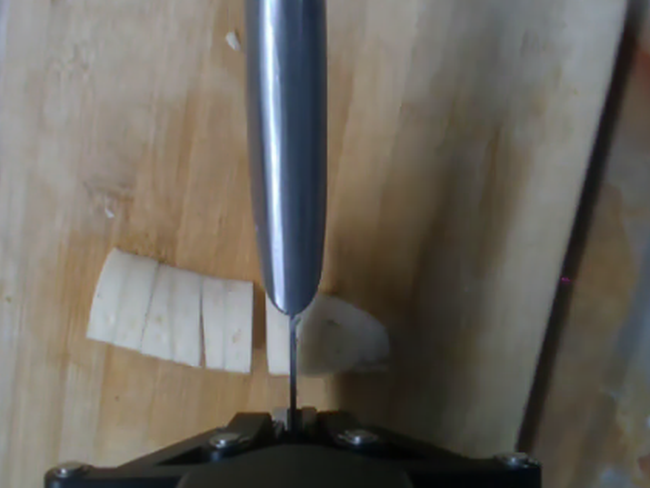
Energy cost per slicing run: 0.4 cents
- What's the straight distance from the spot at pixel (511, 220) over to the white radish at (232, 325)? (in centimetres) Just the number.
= 12.0
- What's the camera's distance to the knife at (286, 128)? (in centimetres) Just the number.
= 14.2
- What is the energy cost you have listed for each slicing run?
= The listed energy cost is 0.4 cents per slicing run.
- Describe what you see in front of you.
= A knife with a shiny metal handle is held over a wooden board, with my black gripper at the bottom of the view. Pale, whitish pieces of food lie on the board, with several slices to the left of the blade and a rounded end piece to the right.
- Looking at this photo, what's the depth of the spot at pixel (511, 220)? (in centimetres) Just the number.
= 28.4
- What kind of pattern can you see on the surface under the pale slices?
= It has a light brown wood grain with streaks running along it.
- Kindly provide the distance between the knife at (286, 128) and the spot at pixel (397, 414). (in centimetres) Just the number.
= 19.2
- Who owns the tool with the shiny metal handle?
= I can't tell from the photo.
